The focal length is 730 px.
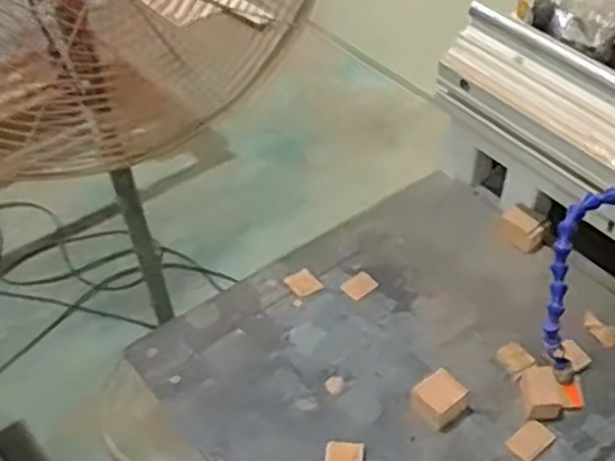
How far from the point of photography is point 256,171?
2.344 m

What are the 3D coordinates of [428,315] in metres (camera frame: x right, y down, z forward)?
(0.157, 0.110, 0.930)

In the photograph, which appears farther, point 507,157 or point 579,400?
point 507,157

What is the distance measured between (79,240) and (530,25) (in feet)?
5.300

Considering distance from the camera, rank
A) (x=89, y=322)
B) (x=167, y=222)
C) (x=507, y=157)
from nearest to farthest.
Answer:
(x=507, y=157)
(x=89, y=322)
(x=167, y=222)

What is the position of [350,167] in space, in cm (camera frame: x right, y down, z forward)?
(16.8, -23.0, 275.4)

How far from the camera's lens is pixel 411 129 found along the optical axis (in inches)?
106.81

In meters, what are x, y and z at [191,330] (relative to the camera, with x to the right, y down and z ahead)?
(-0.144, 0.128, 0.951)

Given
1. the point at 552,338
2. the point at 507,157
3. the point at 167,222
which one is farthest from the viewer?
the point at 167,222

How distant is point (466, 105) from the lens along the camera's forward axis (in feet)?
3.357

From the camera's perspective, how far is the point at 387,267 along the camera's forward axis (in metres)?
1.052

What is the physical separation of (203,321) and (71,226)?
140.9cm

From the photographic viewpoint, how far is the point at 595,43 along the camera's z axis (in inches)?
35.39

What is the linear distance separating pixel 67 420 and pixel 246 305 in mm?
888

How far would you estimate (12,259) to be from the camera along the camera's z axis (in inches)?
86.72

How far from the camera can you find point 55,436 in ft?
5.401

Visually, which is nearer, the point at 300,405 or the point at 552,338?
the point at 552,338

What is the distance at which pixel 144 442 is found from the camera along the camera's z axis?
165.7 centimetres

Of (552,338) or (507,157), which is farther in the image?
(507,157)

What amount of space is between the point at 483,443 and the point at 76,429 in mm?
1131

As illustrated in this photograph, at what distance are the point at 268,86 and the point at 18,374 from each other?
1.307 meters

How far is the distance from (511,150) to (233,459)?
560 millimetres

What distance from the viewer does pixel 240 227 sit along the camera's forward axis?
7.124ft
